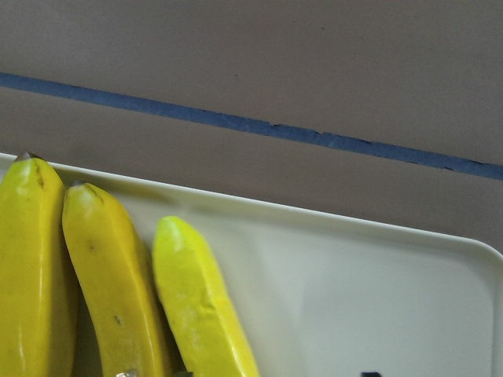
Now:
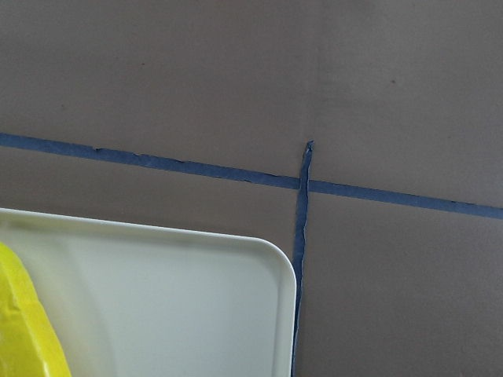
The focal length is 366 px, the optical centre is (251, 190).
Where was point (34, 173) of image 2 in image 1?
[208, 151]
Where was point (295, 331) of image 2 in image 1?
out of view
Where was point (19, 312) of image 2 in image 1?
[214, 310]
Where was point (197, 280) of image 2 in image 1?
[395, 285]
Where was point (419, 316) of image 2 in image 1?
out of view
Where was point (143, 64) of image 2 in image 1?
[322, 28]
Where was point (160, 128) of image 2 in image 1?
[344, 102]
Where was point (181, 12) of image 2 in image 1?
out of view
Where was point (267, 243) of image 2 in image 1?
[487, 246]
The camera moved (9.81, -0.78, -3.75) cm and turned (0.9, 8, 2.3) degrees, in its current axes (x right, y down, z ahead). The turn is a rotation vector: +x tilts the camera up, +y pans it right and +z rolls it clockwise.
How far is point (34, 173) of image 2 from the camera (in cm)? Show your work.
In image 1: (208, 151)
Lens distortion: small
Without the rotation = (208, 151) rotated by (-0.9, -8, -2.3) degrees = (154, 159)
Disparity in x = 154 - 34 = 120 px
Pixels from centre = 154 - 251 = -97 px
Depth = (focal length * move right - pixels from centre * move ahead) / disparity = (366 * 9.81 - (-97) * (-3.75)) / 120 = (3590.46 - 363.75) / 120 = 3226.71 / 120 = 26.9 cm
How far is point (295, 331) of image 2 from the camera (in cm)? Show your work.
In image 1: out of view, so can't triangulate
Depth by eye ≈ 27.7 cm
